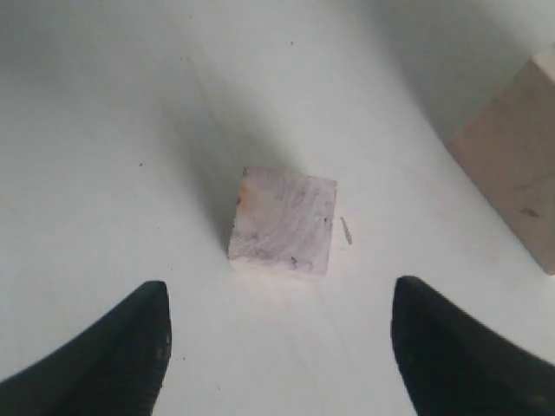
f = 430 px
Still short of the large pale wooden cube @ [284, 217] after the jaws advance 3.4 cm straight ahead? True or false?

True

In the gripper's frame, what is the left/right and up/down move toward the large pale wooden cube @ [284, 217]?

To line the gripper up with the large pale wooden cube @ [284, 217], it should move 0.2 cm to the right and 0.6 cm up.

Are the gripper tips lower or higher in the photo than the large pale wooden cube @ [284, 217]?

The gripper tips are lower in the photo.

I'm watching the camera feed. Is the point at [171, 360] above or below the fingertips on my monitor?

In the camera image, the point at [171, 360] is below the fingertips.

